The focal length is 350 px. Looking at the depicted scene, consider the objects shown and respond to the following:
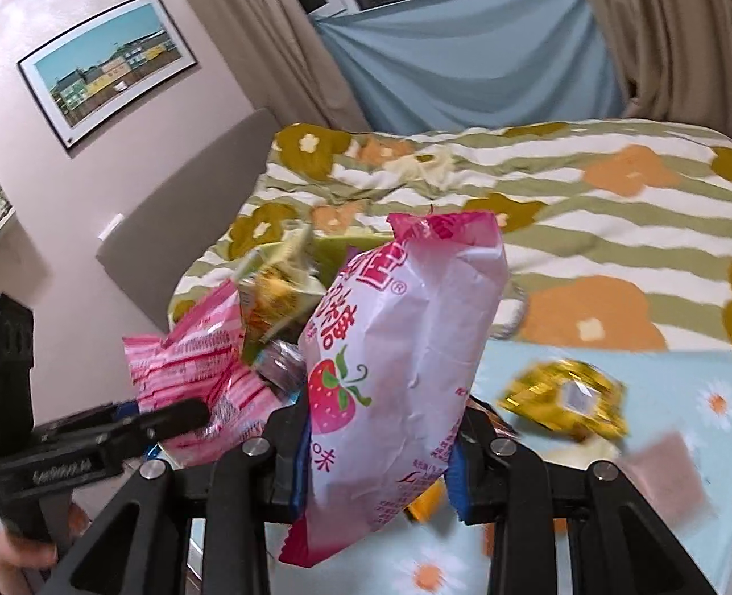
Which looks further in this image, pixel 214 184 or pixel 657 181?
pixel 214 184

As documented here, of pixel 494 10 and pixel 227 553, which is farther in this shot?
pixel 494 10

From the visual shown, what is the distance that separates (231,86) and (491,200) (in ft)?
4.704

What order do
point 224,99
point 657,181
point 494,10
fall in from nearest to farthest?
point 657,181 < point 494,10 < point 224,99

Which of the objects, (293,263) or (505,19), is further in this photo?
(505,19)

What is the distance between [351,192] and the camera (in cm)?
117.6

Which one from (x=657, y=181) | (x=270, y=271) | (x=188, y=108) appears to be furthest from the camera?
(x=188, y=108)

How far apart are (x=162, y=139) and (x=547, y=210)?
57.75 inches

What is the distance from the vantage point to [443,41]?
1148 millimetres

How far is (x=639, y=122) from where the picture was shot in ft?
2.544

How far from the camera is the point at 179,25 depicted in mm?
1110

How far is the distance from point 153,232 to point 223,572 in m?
1.409

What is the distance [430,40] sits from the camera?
1.167 metres

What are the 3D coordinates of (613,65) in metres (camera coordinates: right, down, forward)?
(0.948, -0.894, 0.857)

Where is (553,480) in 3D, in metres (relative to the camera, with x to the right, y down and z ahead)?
(0.041, 0.041, 0.062)

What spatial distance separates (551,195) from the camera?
75.9 cm

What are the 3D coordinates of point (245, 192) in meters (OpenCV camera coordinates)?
(-0.540, -0.465, 1.444)

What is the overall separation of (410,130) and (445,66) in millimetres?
394

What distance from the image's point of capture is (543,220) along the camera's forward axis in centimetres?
68.8

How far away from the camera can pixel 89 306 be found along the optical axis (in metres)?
1.030

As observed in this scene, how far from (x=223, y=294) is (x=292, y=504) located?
169 millimetres

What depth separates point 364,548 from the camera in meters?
0.274

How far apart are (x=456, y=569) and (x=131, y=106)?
5.560ft
